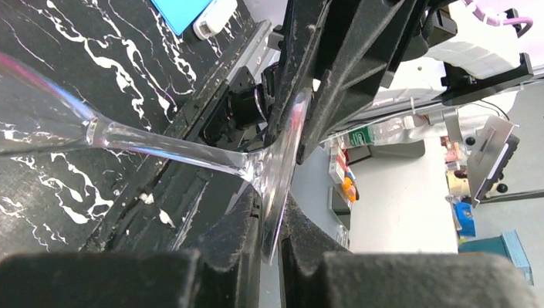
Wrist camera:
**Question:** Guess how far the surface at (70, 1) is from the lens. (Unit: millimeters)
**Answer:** ~343 millimeters.

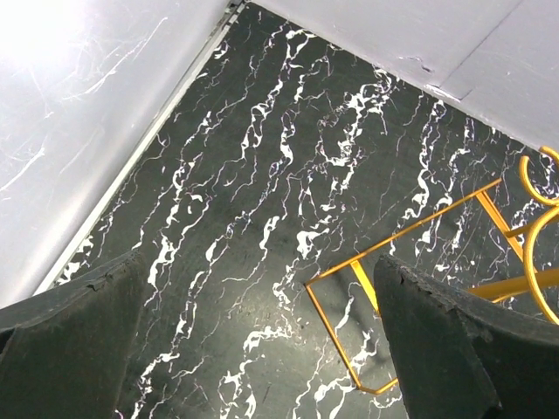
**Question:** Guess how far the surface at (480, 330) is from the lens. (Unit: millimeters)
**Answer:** ~76 millimeters.

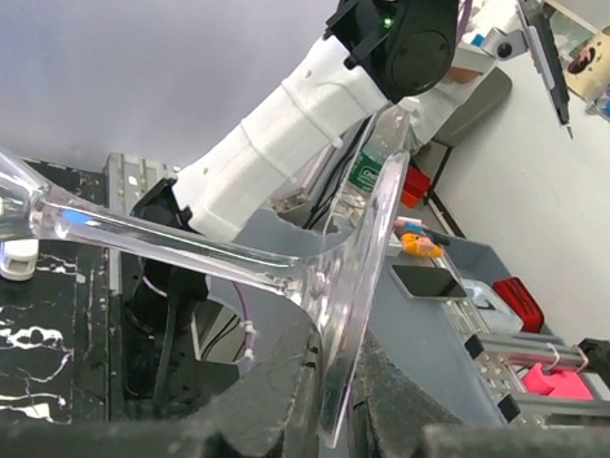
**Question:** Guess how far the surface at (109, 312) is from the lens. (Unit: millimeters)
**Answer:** ~572 millimeters.

